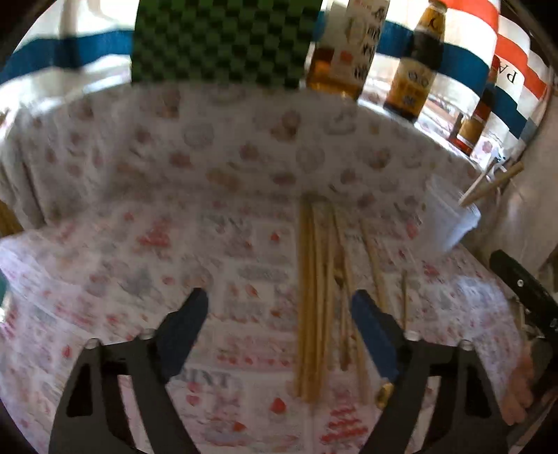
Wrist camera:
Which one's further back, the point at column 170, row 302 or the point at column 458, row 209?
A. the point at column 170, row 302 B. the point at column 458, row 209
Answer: B
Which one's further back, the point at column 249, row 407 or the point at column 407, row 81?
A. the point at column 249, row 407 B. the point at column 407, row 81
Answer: B
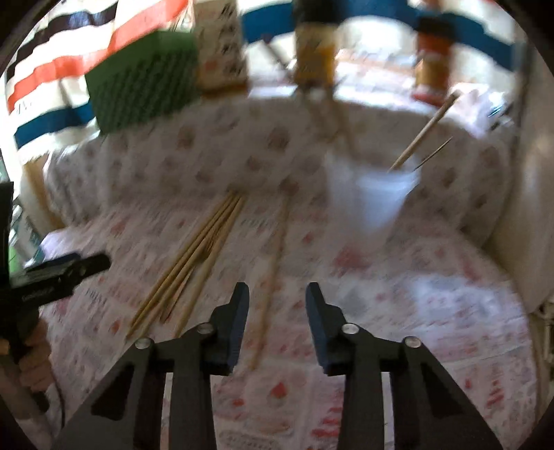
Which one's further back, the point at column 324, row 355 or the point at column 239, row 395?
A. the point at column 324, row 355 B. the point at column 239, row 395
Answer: B
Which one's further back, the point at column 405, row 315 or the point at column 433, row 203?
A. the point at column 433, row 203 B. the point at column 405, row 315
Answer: A
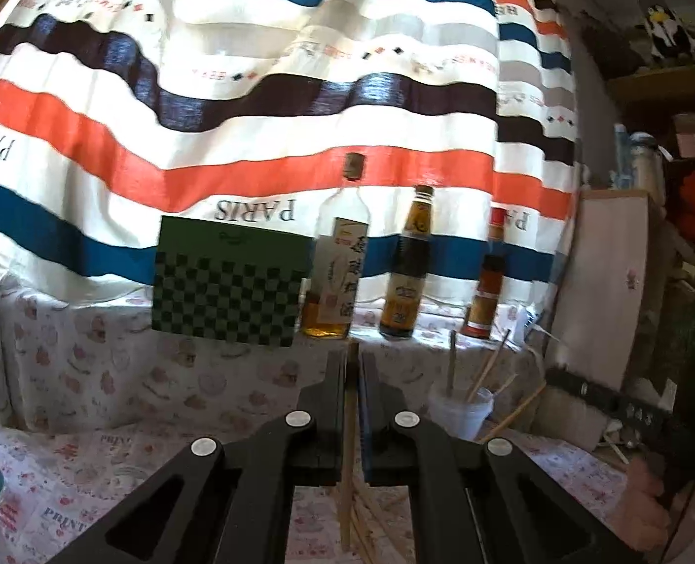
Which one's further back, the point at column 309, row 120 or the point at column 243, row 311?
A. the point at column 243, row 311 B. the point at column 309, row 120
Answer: B
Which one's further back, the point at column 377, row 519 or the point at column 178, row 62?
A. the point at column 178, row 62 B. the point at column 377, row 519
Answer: A
